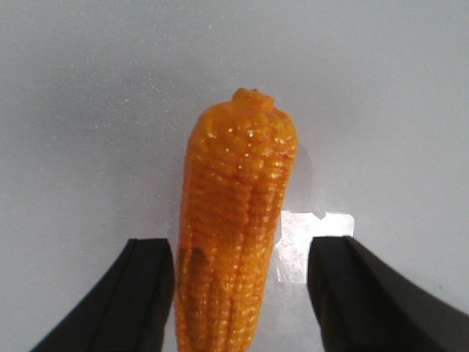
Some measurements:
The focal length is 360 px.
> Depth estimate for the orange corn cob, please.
13.1 cm
